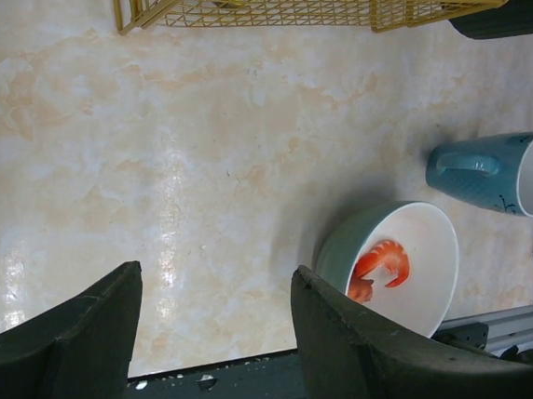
From the camera's view, which way should the gripper move to get away from the food near (385,255): left or right?
(A) left (B) right
(A)
Would a gripper entering from the right border of the photo reach the food near (385,255) sooner than one entering from the left border?
(A) yes (B) no
(A)
